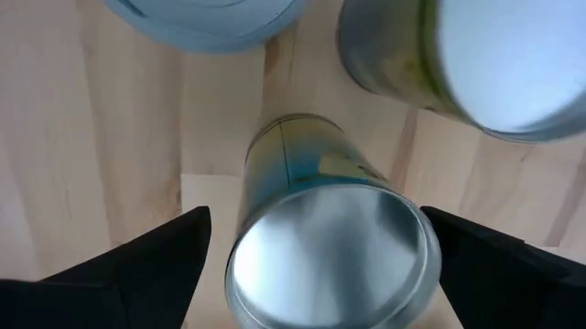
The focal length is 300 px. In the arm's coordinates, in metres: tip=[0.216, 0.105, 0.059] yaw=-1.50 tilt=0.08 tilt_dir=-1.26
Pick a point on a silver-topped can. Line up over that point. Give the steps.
Silver-topped can: at (330, 260)
Where the gripper would land: (320, 216)
Error right in the picture ≈ 0.001 m
Error up in the picture ≈ -0.007 m
Picture right, in the arm's axes = (cos(yaw), sin(yaw)) = (cos(-1.50), sin(-1.50)) = (0.071, -0.997)
Picture up, in the arm's axes = (-sin(yaw), cos(yaw)) = (0.997, 0.071)
Move = error right × picture right + error up × picture up = 0.001 × (0.071, -0.997) + (-0.007) × (0.997, 0.071) = (-0.007, -0.001) m
Goal = tip + move = (0.216, 0.105) + (-0.007, -0.001) = (0.209, 0.104) m
Distance to move = √((-0.007)² + (-0.001)²) = 0.007 m
Lined up before moving (within 0.02 m)? 0.007 < 0.02, so yes
